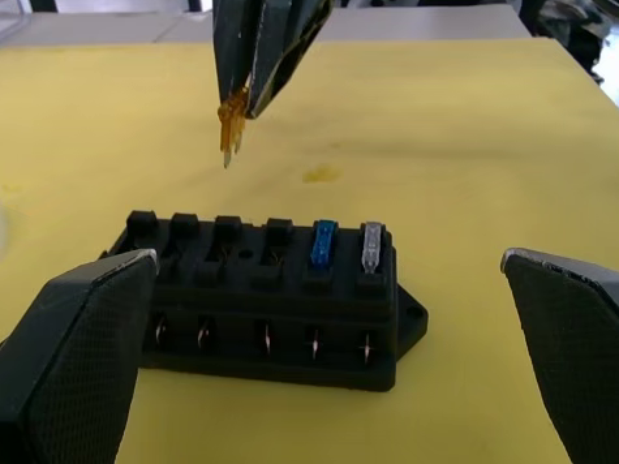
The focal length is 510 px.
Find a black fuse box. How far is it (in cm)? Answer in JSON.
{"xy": [274, 300], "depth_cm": 14.1}
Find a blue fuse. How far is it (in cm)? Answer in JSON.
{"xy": [321, 254], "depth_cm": 14.7}
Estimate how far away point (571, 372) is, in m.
0.079
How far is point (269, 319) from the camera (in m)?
0.142
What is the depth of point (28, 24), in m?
0.666
